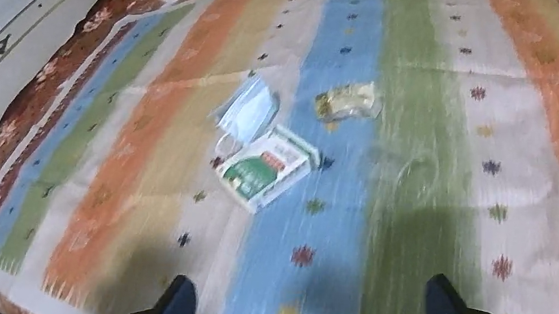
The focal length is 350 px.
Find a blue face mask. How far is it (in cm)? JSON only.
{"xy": [247, 109], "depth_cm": 42.7}
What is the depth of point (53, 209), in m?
0.458
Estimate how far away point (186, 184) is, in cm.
42.3
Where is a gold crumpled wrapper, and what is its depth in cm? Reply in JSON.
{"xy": [347, 100], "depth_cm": 41.4}
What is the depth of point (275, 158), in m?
0.380
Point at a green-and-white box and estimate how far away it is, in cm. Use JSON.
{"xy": [264, 169], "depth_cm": 37.3}
